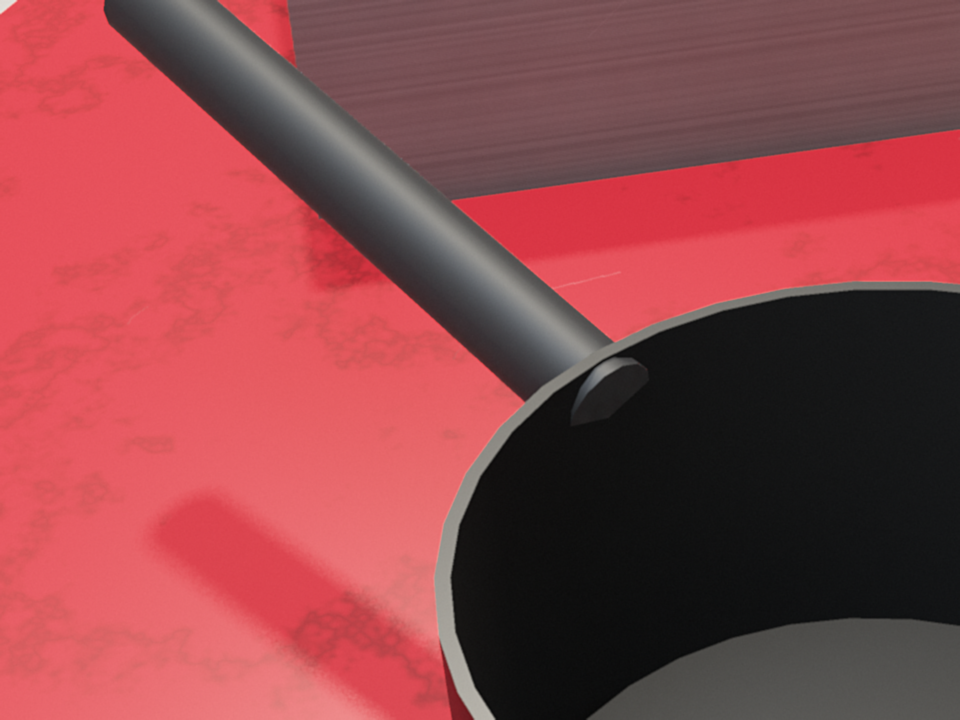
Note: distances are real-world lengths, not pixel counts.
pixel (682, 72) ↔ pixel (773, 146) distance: 4.0 centimeters.
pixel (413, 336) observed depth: 64.4 centimeters.
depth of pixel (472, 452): 60.2 centimeters.
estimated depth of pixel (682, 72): 68.1 centimeters.
